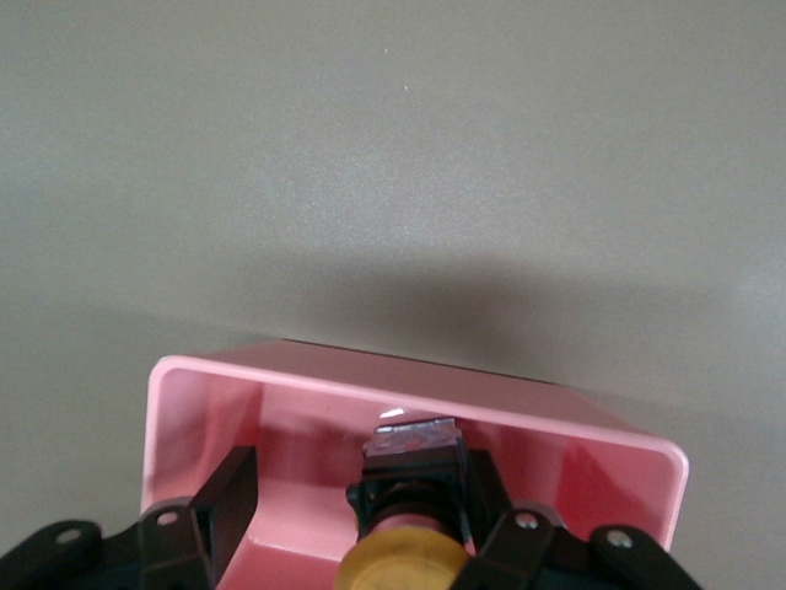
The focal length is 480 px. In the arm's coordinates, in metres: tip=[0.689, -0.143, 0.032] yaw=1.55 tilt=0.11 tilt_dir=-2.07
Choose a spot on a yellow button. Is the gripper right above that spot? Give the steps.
Yellow button: pixel (407, 556)
Where the gripper would land: (364, 470)
Error right in the picture ≈ 0.018 m
Error up in the picture ≈ 0.001 m
Picture right, in the arm's axes = (cos(yaw), sin(yaw)) = (cos(1.55), sin(1.55)) = (0.021, 1.000)
Picture up, in the arm's axes = (-sin(yaw), cos(yaw)) = (-1.000, 0.021)
Move = error right × picture right + error up × picture up = 0.018 × (0.021, 1.000) + 0.001 × (-1.000, 0.021) = (-0.001, 0.018) m
Goal = tip + move = (0.689, -0.143) + (-0.001, 0.018) = (0.688, -0.125) m
Distance to move = √((-0.001)² + 0.018²) = 0.018 m
Lined up (within 0.02 m)? 0.018 < 0.02, so yes
